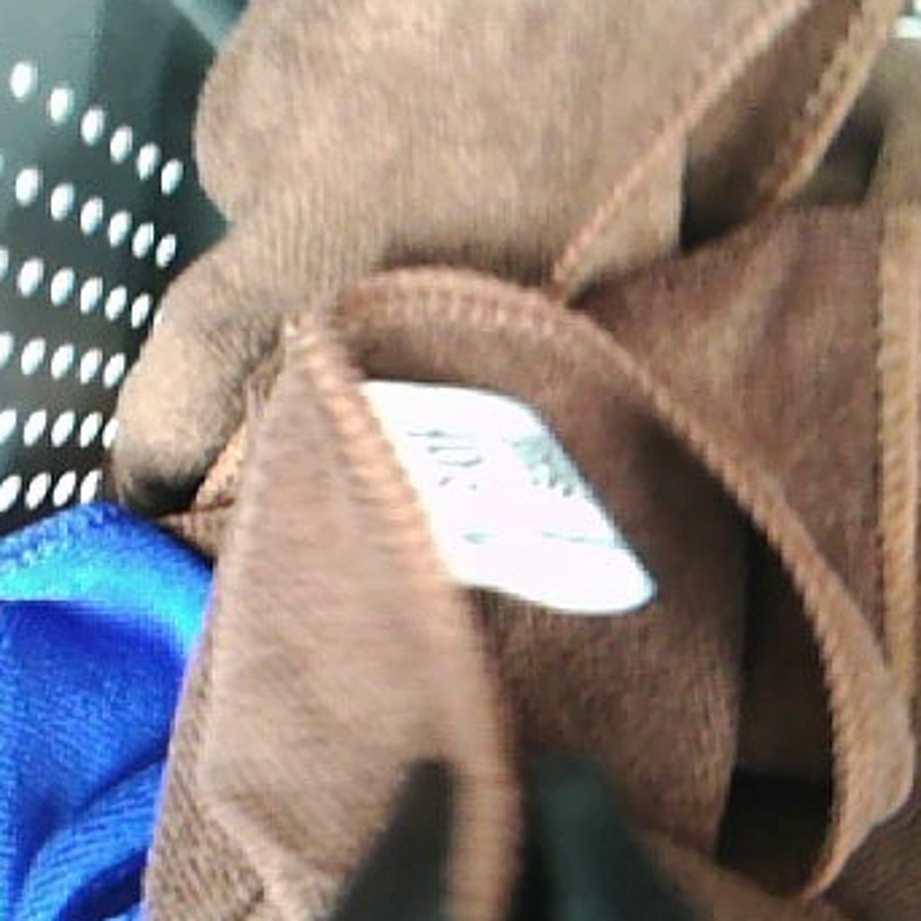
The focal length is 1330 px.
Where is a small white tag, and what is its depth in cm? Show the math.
Position in the image: (518, 521)
Endpoints: (420, 383), (576, 613)
Size in pixels = √((576 - 420)² + (613 - 383)²) = 278 px
Real size ≈ 2.9 cm
Depth = focal length × real size / size in pixels = 1330 × 2.9 / 278 = 13.9 cm
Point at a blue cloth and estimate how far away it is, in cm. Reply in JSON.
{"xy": [47, 655], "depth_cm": 17.9}
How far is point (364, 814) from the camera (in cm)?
11.3
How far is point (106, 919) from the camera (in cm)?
16.2
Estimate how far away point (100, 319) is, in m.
0.19
